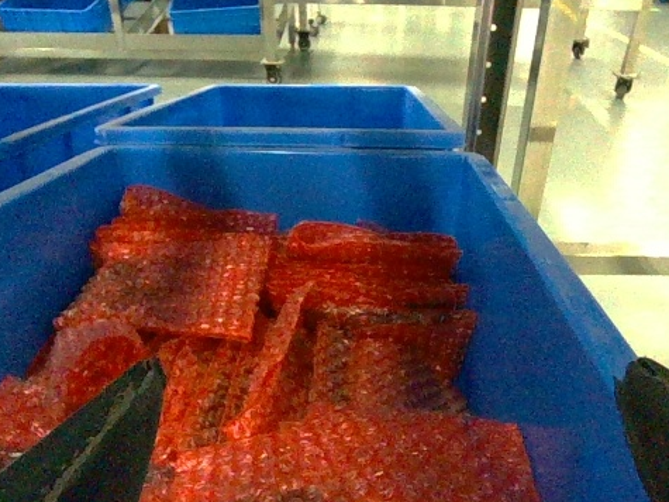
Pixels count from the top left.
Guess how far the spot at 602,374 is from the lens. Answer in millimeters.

203

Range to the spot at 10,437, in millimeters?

255

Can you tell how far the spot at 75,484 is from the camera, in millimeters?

72

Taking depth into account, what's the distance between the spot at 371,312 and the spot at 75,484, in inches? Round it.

14

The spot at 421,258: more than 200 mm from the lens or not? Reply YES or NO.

YES

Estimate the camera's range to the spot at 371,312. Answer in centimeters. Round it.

42

